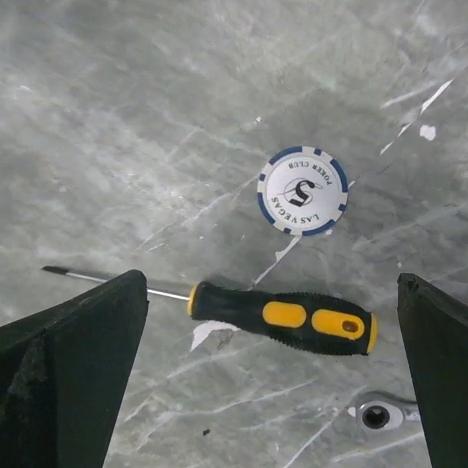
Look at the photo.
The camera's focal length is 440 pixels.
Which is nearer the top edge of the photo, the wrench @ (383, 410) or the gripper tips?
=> The gripper tips are nearer the top of the photo than the wrench @ (383, 410).
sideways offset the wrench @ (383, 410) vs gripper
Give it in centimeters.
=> Around 5.3 cm right.
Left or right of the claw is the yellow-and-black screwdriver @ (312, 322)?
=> The yellow-and-black screwdriver @ (312, 322)? right.
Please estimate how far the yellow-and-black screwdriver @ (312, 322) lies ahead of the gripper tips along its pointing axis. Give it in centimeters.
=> Something like 0.6 cm.
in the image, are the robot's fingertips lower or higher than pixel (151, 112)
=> In the image, the robot's fingertips appear lower than pixel (151, 112).
